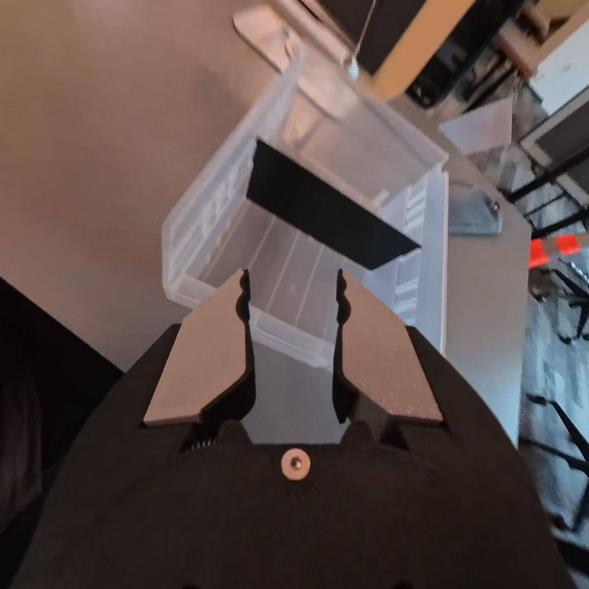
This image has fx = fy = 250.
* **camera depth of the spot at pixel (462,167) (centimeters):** 56.2
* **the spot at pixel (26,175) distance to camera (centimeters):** 20.9
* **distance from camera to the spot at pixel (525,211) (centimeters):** 265.7
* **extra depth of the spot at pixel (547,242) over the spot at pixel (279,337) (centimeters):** 119.3
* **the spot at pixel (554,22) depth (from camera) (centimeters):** 410.6
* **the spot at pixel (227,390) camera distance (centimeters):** 6.8
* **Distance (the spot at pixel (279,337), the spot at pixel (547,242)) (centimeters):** 188.4
